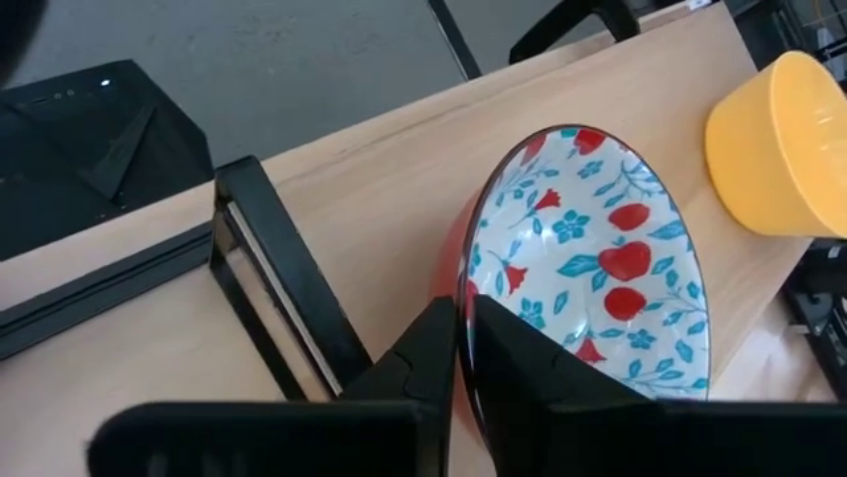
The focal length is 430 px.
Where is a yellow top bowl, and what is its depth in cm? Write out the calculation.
Pixel: (769, 131)
Endpoints: (776, 61), (776, 235)
Span in the image = 235 - 61 = 174 px
True span ≈ 10.4 cm
Depth = focal length × true span / span in the image = 430 × 10.4 / 174 = 25.7 cm
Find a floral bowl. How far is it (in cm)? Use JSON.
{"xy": [569, 245], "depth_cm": 16.2}
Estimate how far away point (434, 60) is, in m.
1.478
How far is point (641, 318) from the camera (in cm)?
15.8
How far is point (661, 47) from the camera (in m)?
0.278
